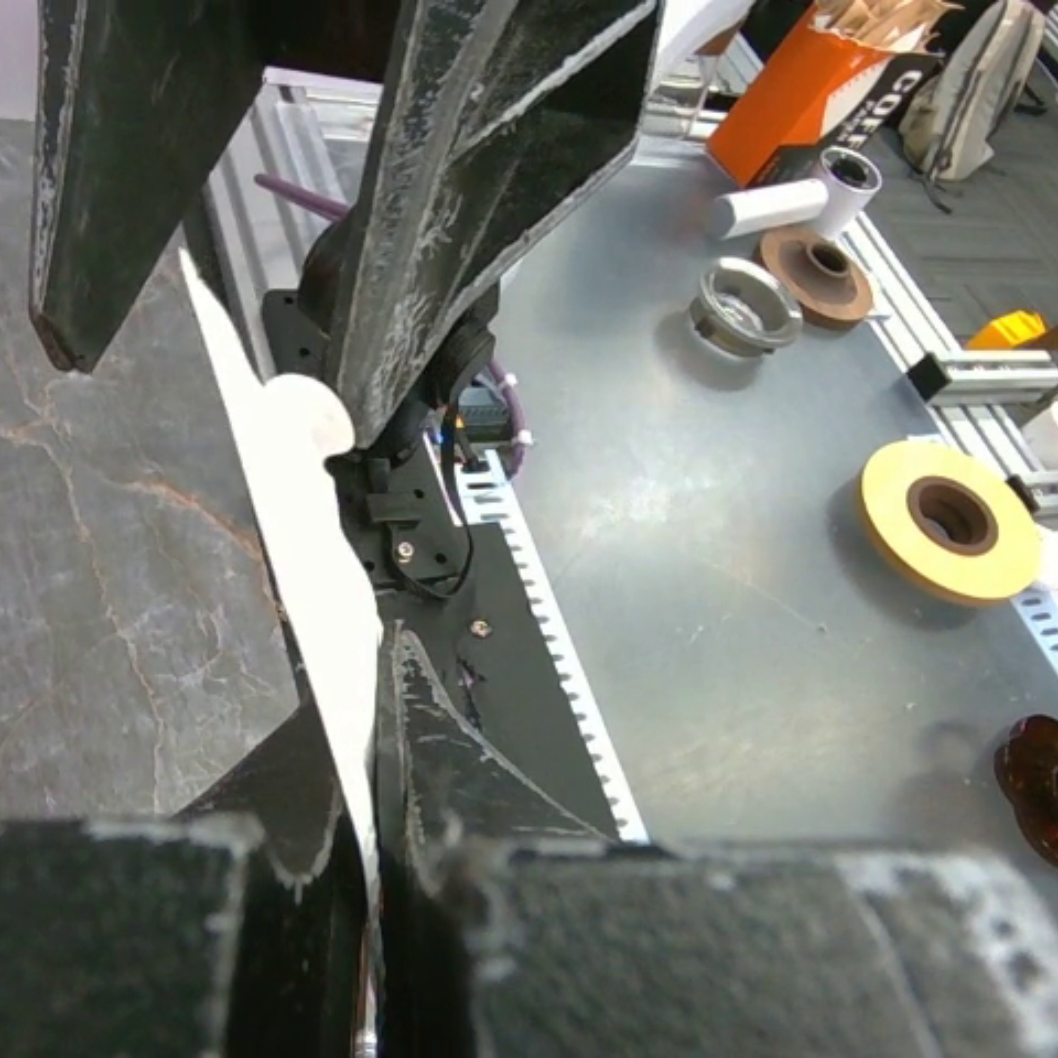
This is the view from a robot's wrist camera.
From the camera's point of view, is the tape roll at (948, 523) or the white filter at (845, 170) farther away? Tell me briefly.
The white filter, by depth.
